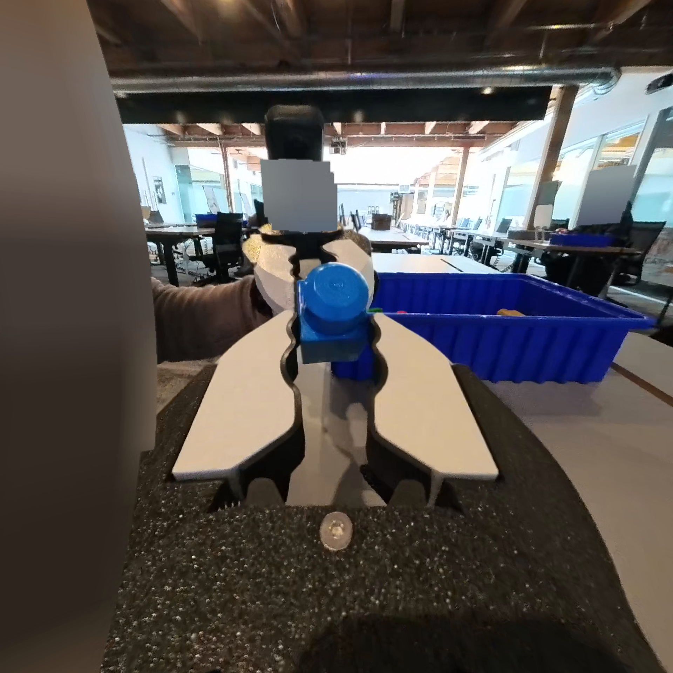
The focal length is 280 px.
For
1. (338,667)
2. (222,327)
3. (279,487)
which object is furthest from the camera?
(222,327)

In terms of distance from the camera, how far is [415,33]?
3.57 m

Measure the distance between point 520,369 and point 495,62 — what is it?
5.18m

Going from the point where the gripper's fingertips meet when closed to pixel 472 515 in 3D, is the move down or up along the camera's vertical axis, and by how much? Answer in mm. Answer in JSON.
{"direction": "down", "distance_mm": 44}

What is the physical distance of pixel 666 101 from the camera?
3846 mm

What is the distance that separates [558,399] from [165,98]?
6282mm

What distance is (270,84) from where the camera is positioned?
13.057 feet

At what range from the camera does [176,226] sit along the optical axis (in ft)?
12.47

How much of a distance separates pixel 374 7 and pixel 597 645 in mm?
5177

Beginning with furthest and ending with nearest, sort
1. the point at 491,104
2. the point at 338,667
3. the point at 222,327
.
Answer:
the point at 491,104 > the point at 222,327 > the point at 338,667

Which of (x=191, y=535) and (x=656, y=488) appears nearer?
(x=191, y=535)

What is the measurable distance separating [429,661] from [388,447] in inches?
1.39

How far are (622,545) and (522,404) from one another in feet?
0.55

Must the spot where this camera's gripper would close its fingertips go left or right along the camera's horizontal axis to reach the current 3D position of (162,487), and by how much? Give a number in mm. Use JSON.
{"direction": "left", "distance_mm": 35}

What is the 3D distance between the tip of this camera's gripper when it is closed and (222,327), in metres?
0.24

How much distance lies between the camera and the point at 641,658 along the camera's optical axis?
1.54 inches

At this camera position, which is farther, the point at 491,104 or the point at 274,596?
the point at 491,104

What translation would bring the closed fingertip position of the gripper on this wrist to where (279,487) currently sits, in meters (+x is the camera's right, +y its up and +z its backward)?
(-0.046, -0.135, -0.091)

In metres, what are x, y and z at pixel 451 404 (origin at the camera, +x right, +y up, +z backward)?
(0.032, -0.019, -0.078)

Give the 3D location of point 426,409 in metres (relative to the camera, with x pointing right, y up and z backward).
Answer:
(0.024, -0.020, -0.076)

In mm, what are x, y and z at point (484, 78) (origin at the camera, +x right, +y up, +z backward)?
(1967, 3416, -3741)

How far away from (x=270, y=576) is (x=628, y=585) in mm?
267

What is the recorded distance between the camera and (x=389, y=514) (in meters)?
0.05

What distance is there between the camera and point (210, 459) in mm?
64

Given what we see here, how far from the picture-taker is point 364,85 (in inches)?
153.25

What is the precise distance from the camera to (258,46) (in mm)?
3803

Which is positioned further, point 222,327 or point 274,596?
point 222,327
